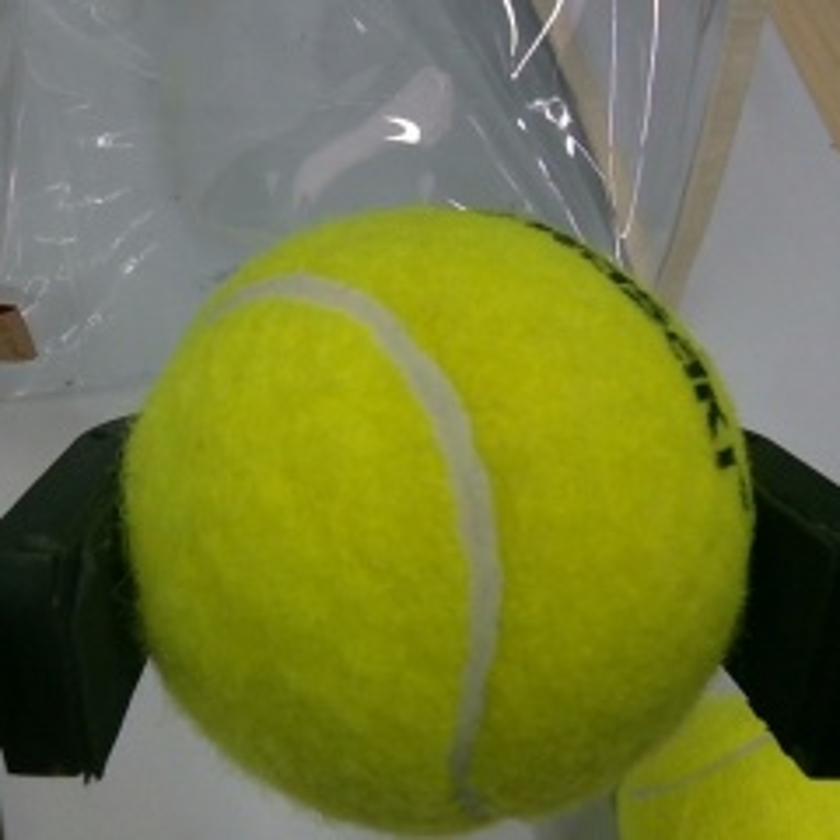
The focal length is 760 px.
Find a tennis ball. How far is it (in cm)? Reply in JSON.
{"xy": [439, 491], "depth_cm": 5.9}
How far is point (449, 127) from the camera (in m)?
0.299
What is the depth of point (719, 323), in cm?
28.8
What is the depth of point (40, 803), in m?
0.207
